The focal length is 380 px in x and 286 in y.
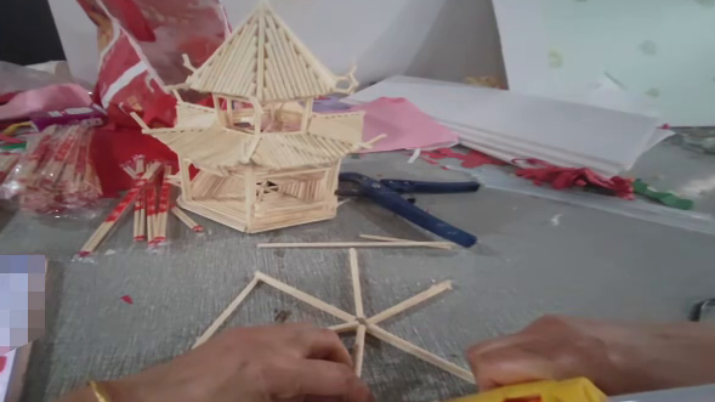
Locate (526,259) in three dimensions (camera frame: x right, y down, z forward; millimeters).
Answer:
(158, 75, 403)

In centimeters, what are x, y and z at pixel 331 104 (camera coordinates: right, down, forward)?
(-5.9, -26.5, 80.1)

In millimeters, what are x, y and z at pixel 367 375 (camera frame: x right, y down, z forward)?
(5, 151, 252)

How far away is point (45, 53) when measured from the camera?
2.201 ft

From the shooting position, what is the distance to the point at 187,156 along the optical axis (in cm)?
31.8

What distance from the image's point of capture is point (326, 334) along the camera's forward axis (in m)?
0.220

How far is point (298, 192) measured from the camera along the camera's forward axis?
0.433 metres

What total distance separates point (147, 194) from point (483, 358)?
0.370m

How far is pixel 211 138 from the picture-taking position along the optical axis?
335mm

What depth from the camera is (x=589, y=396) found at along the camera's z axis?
0.155 meters

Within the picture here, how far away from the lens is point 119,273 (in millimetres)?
291

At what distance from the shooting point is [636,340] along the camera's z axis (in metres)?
0.191

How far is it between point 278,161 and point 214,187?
0.490 feet

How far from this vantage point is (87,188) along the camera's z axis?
0.368 metres
